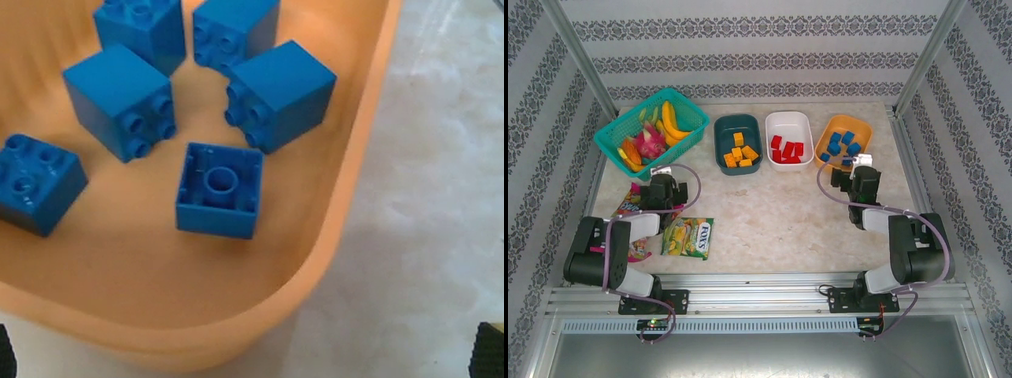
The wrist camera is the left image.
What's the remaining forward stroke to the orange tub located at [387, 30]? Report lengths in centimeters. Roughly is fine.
13 cm
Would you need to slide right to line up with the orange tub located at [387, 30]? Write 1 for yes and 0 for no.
1
